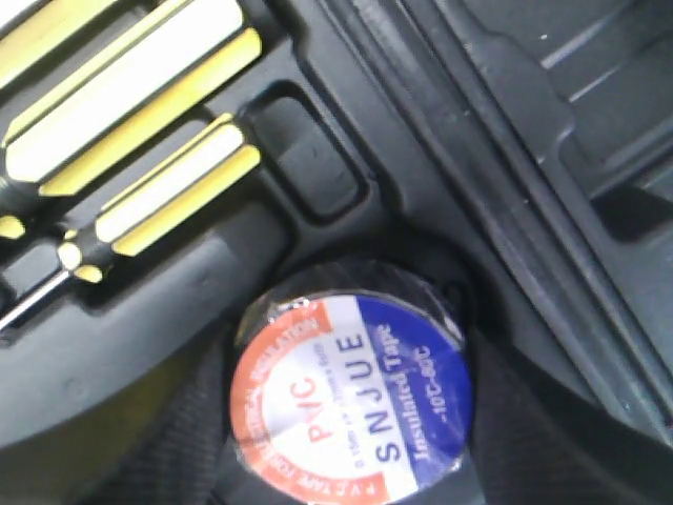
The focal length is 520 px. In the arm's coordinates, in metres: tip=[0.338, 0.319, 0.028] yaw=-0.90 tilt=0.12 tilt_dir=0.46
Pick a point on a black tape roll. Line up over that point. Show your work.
Black tape roll: pixel (352, 395)
Where the gripper would land: (342, 376)
Offset right in the picture ≈ 0.002 m
Offset up in the picture ≈ 0.004 m
Picture right, in the arm's axes = (cos(yaw), sin(yaw)) = (cos(-0.90), sin(-0.90)) = (0.622, -0.783)
Picture up, in the arm's axes = (-sin(yaw), cos(yaw)) = (0.783, 0.622)
Move = offset right × picture right + offset up × picture up = 0.002 × (0.622, -0.783) + 0.004 × (0.783, 0.622) = (0.004, 0.001) m
Goal = tip + move = (0.338, 0.319) + (0.004, 0.001) = (0.342, 0.320) m
Distance to move = √(0.004² + 0.001²) = 0.004 m
Lined up to begin with (within 0.02 m)? 0.004 < 0.02, so yes
